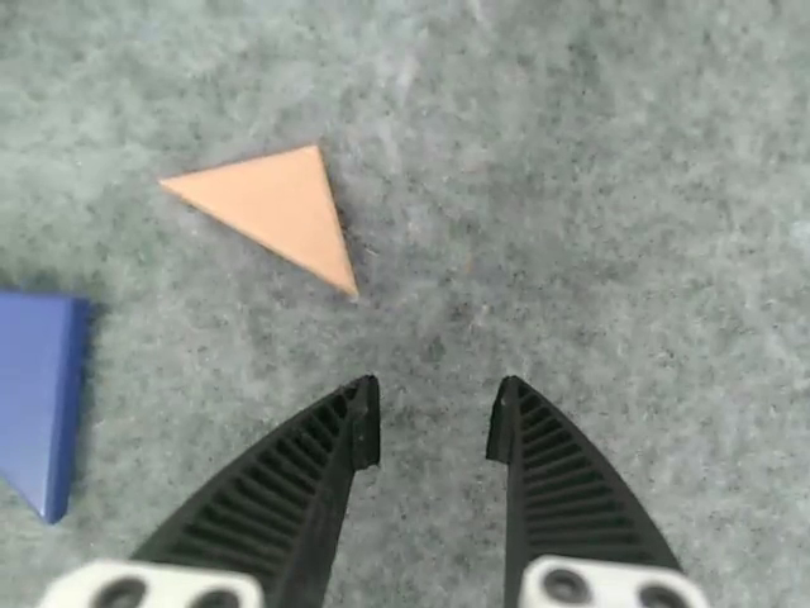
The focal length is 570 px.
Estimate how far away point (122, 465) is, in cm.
12.8
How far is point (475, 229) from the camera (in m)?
0.136
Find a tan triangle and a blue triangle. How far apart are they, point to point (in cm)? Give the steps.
Tan triangle: at (274, 199), depth ≈ 12.2 cm
Blue triangle: at (43, 328), depth ≈ 11.8 cm
Offset in the image plane ≈ 5.4 cm
Depth offset = 12.2 - 11.8 = 0.4 cm
Total distance = √(offset in the image plane² + depth offset²) = √(5.4² + 0.4²) = 5.4 cm
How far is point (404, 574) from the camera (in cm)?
13.3
